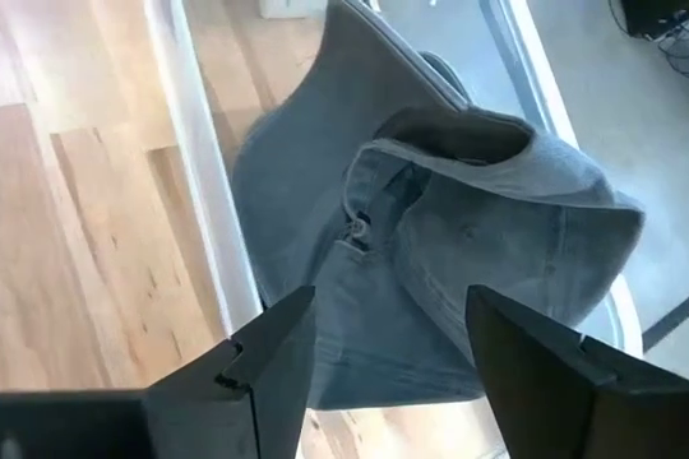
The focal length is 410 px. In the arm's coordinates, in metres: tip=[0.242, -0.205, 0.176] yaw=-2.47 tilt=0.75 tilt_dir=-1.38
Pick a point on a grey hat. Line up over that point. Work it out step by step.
Grey hat: at (456, 230)
Where the gripper would land: (265, 330)
Error right in the picture ≈ 0.063 m
Error up in the picture ≈ 0.043 m
Picture right, in the arm's axes = (cos(yaw), sin(yaw)) = (cos(-2.47), sin(-2.47)) = (-0.783, -0.622)
Picture up, in the arm's axes = (-sin(yaw), cos(yaw)) = (0.622, -0.783)
Move = error right * picture right + error up * picture up = 0.063 * (-0.783, -0.622) + 0.043 * (0.622, -0.783) = (-0.023, -0.073) m
Goal = tip + move = (0.242, -0.205) + (-0.023, -0.073) = (0.219, -0.278) m
Distance to move = sqrt((-0.023)^2 + (-0.073)^2) = 0.077 m
Lined up already (within 0.02 m)? 0.077 >= 0.02, so no
